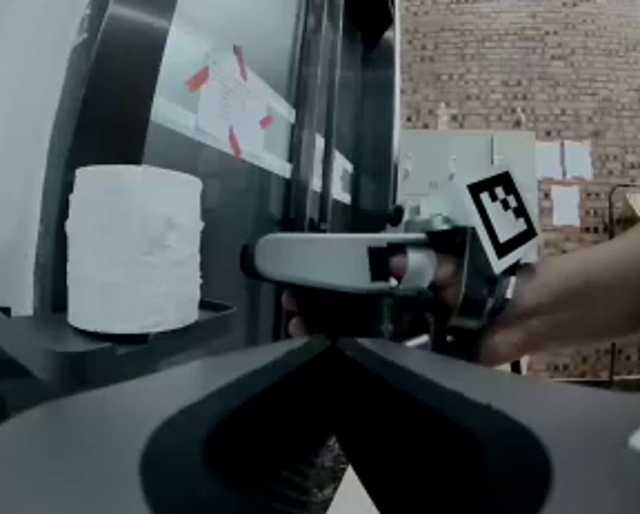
Distance (the surface at (358, 245), the surface at (485, 334)) = 12.0 cm
true distance the surface at (47, 188) to the surface at (185, 221) = 12.2 cm
the surface at (358, 245) depth estimate = 16.7 cm
depth of the surface at (185, 221) = 21.6 cm
